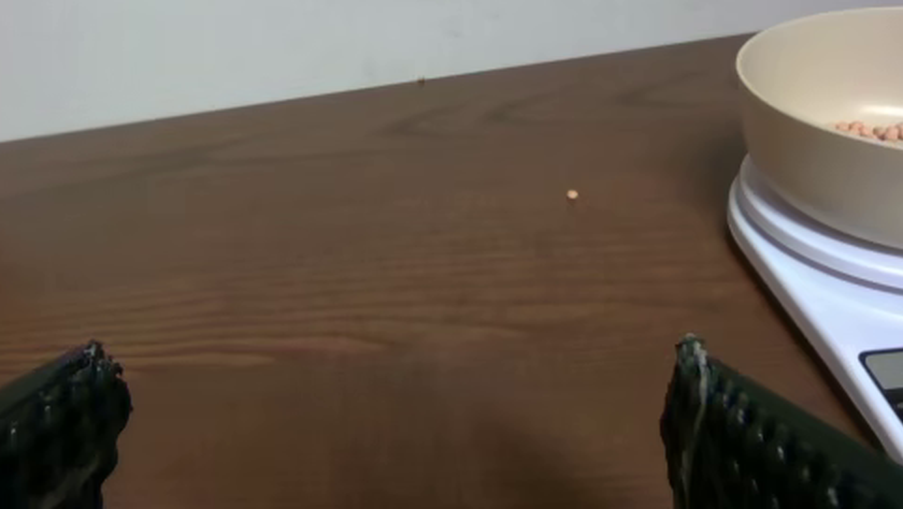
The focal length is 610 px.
- If the hand keeps moving straight where it points, how far until the fingertips are level with the bowl at (870, 66)? Answer in a sentence.
- The along-axis distance from the fingertips to the bowl at (870, 66) works out to 26.5 centimeters.
- How far across, left or right, is the bowl at (870, 66) from the jaws? Answer in a sentence.
- Compared with the fingertips, the bowl at (870, 66) sits off to the side by 27.0 centimeters to the right.
